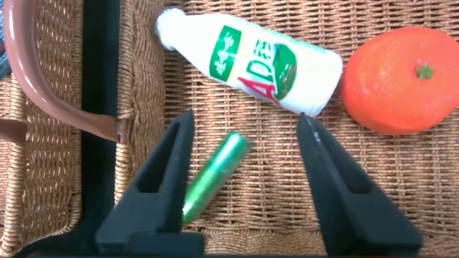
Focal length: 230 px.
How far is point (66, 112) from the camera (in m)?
0.126
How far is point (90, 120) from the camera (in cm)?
13.9
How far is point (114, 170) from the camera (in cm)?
23.0
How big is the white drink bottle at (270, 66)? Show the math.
True size: about 14.8 cm
Edges: (156, 25), (334, 89)
Size in the image = sqrt((334 - 156)^2 + (89 - 25)^2) = 189 px
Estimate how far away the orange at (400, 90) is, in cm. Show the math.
True size: about 7.1 cm
Edges: (400, 29), (400, 134)
Size in the image = 134 - 29 = 105 px
Distance = focal length * true size / size in the image = 230 * 7.1 / 105 = 15.6 cm
